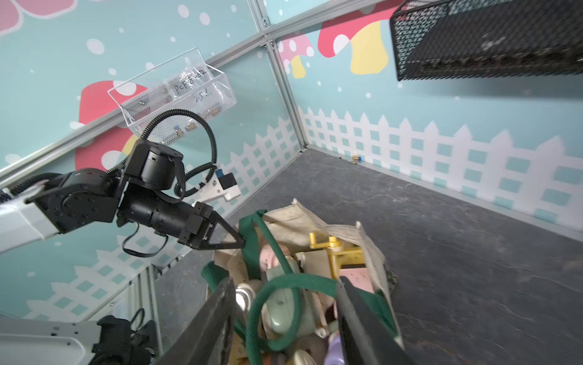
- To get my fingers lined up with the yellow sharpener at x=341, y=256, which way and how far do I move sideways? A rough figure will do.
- 8cm right.
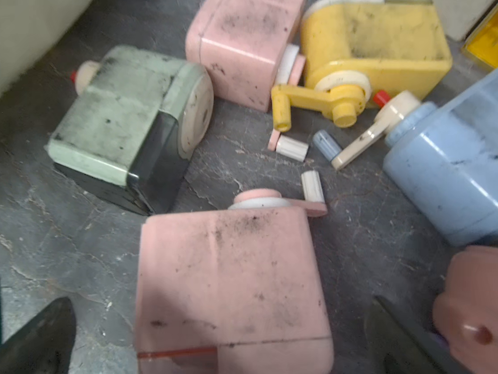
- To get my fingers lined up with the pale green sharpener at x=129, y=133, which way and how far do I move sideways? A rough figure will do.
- 5cm left.
